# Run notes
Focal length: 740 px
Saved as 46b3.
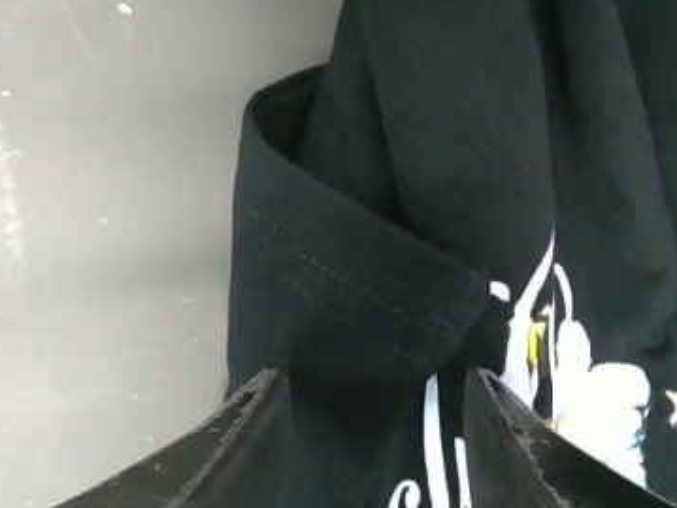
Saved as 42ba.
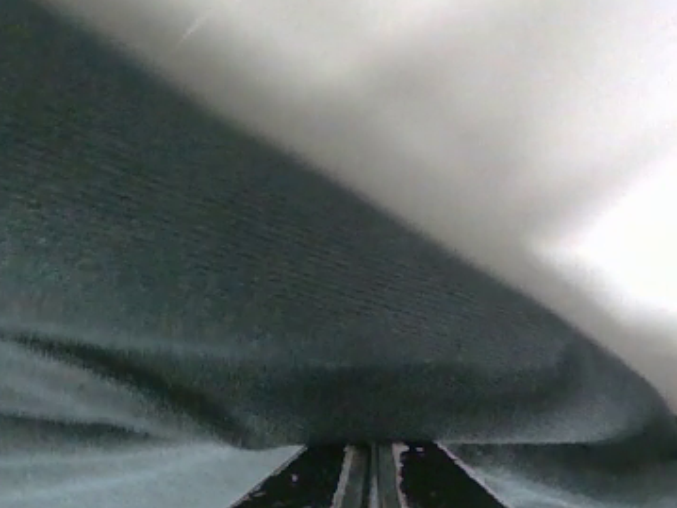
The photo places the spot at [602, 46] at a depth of 0.078 meters.
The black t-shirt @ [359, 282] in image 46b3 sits 0.135 meters from the camera.
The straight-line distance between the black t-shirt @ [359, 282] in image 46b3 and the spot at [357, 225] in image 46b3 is 0.011 meters.
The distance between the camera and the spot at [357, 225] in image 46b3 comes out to 0.132 meters.
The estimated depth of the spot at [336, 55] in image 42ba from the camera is 0.075 meters.
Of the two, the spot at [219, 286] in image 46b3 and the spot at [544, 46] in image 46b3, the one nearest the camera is the spot at [544, 46] in image 46b3.
